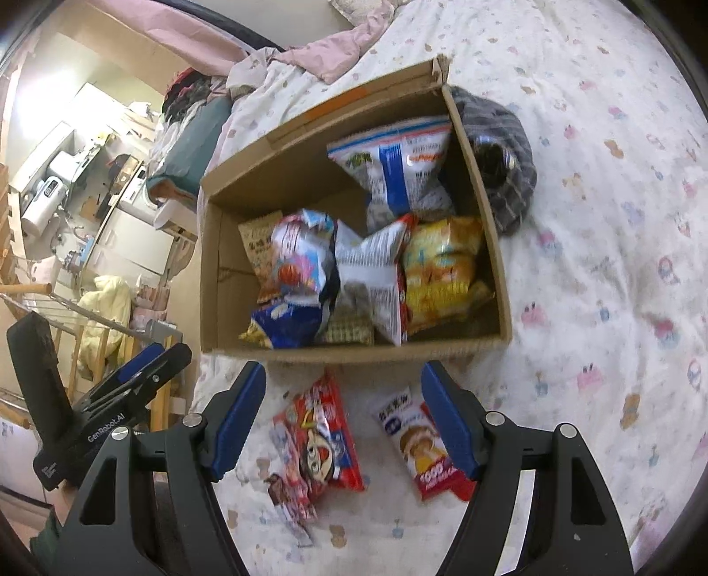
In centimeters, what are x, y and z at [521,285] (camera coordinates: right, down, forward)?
(14.8, -0.8, 19.1)

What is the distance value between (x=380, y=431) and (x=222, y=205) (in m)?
0.30

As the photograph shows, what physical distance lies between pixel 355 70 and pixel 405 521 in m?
0.77

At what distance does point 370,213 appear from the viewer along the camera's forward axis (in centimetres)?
22.6

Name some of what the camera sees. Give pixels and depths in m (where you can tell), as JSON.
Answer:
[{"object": "red packet", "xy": [325, 436], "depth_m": 0.187}, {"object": "bed", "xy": [620, 221]}, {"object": "cardboard box", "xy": [354, 352]}]

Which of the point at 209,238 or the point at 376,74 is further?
the point at 376,74

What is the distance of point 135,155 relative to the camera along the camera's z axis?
196.8 centimetres

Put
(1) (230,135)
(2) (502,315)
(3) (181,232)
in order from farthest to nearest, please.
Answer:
(3) (181,232), (1) (230,135), (2) (502,315)

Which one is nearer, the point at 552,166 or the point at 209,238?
the point at 552,166

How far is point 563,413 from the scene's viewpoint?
0.427ft

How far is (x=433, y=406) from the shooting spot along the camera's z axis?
9.4 cm

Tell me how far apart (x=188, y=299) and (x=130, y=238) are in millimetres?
1091

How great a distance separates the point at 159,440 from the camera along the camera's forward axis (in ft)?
0.21

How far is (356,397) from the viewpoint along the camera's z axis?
0.24 metres

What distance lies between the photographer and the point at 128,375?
18.9 cm

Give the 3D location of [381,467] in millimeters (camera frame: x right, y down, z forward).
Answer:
(32, 146, 197)

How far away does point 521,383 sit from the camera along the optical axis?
162 mm
